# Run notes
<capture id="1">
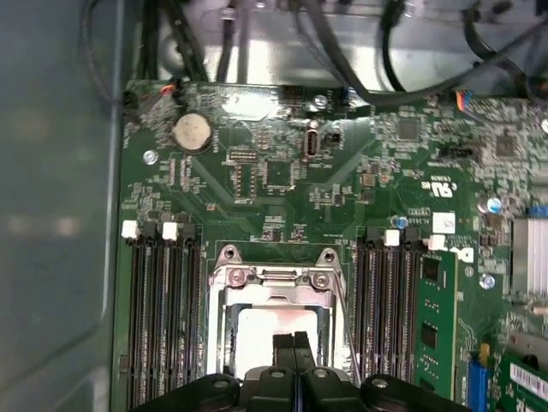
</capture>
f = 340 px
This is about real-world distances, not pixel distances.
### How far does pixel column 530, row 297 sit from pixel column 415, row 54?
about 160mm

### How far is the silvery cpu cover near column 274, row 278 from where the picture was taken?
about 185mm

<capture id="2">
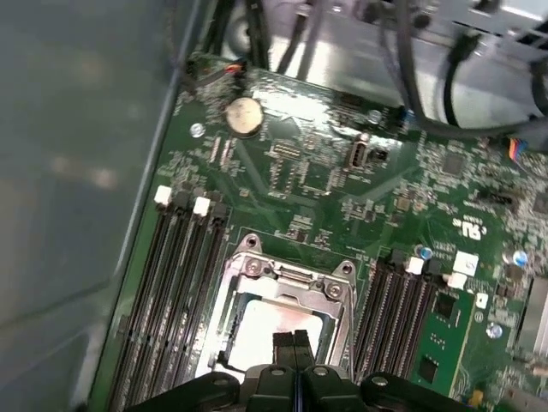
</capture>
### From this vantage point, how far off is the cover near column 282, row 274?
about 185mm

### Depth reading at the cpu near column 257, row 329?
about 182mm

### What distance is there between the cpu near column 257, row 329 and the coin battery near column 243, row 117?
about 115mm

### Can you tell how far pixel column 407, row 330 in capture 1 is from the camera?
about 188mm

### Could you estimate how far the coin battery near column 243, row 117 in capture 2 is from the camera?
about 186mm

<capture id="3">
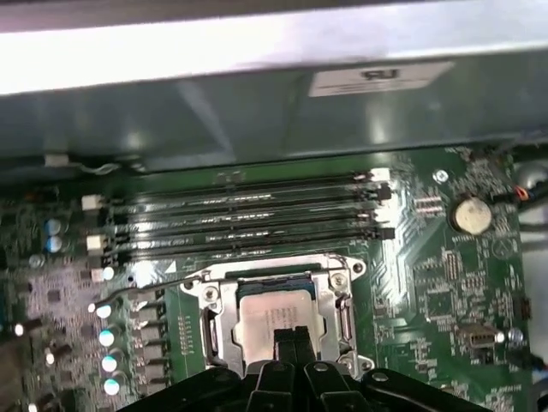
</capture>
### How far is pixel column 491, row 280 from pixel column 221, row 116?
about 182mm

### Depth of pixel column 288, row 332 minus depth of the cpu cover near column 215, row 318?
about -24mm

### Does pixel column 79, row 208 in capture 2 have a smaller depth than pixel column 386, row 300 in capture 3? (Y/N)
Y

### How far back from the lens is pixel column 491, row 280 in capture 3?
about 193mm

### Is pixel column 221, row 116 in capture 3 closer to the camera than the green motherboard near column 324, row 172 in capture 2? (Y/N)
Y

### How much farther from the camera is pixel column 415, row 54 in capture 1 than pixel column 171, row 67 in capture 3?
171mm

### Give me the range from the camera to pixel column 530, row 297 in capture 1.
about 194mm

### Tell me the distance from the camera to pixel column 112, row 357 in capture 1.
about 187mm

